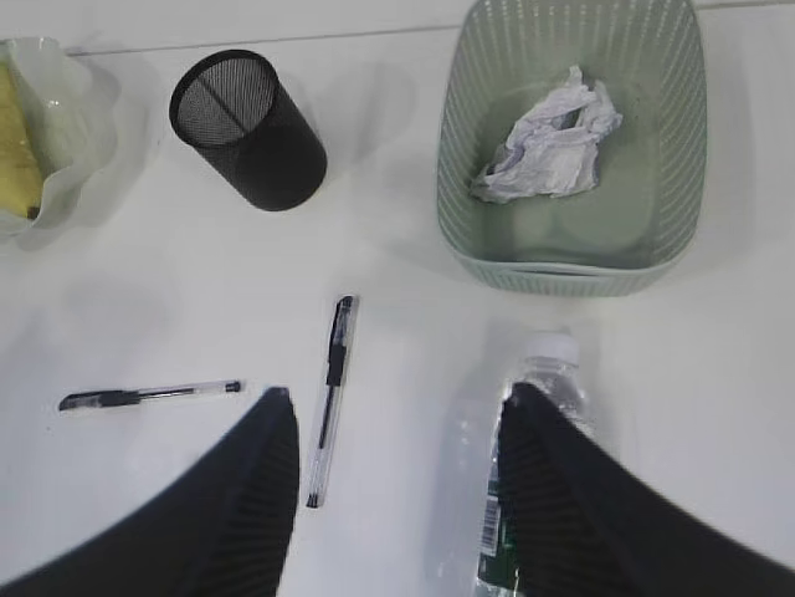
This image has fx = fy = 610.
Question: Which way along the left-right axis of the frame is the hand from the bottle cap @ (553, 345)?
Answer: left

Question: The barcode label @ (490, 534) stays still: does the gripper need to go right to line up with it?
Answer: Yes

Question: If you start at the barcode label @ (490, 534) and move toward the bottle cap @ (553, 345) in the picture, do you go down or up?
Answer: up

